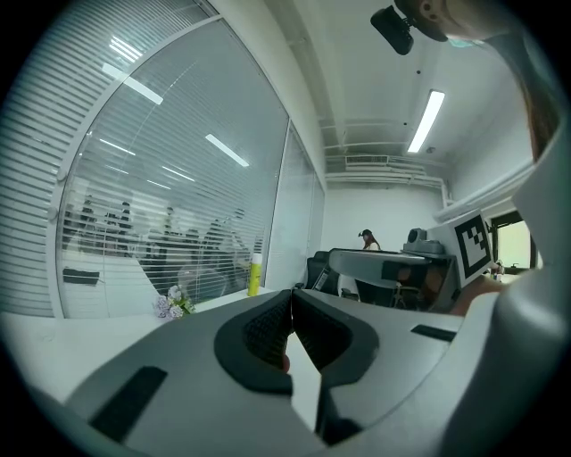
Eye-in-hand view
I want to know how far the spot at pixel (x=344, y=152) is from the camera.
Close to 2.78 meters.
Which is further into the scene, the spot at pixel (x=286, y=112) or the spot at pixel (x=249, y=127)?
I think the spot at pixel (x=286, y=112).
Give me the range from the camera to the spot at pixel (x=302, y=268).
The spot at pixel (x=302, y=268) sits about 1.82 meters away.
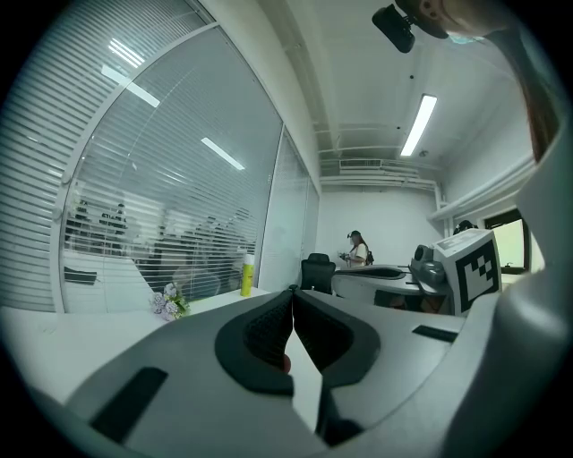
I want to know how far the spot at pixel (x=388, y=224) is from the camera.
Close to 2.73 meters.
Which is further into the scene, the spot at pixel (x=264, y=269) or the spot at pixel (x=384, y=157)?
I think the spot at pixel (x=384, y=157).
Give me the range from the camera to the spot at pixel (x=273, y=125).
The spot at pixel (x=273, y=125) sits about 1.07 meters away.
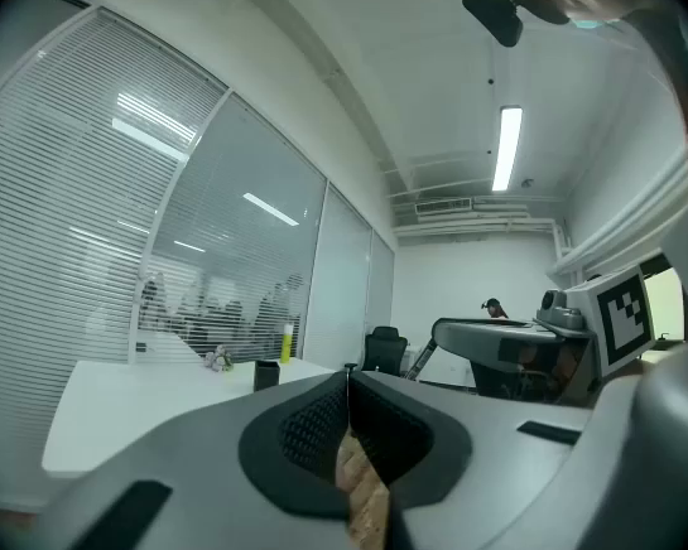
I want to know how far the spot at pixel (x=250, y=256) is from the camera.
Close to 1.05 meters.
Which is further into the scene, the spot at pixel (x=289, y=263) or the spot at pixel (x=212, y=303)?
I think the spot at pixel (x=289, y=263).
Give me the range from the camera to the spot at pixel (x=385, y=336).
The spot at pixel (x=385, y=336) sits about 2.22 meters away.
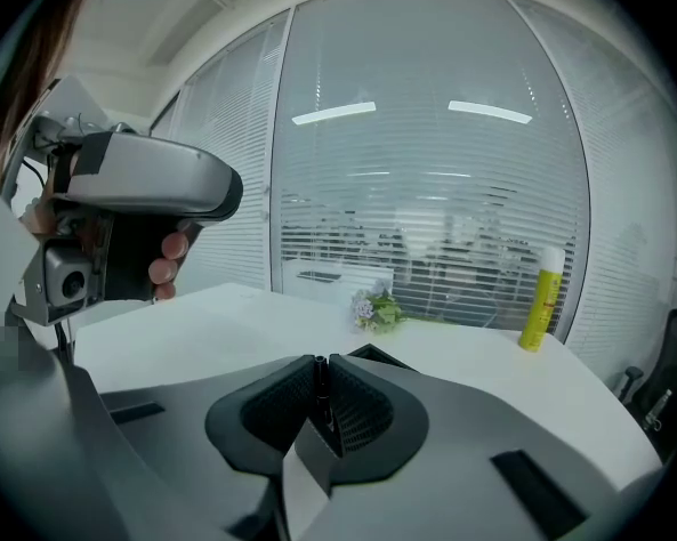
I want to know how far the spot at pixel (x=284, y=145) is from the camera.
Close to 0.51 meters.
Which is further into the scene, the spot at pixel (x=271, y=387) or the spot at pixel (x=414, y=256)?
I think the spot at pixel (x=414, y=256).
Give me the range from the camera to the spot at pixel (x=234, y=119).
The spot at pixel (x=234, y=119) sits about 0.56 meters away.
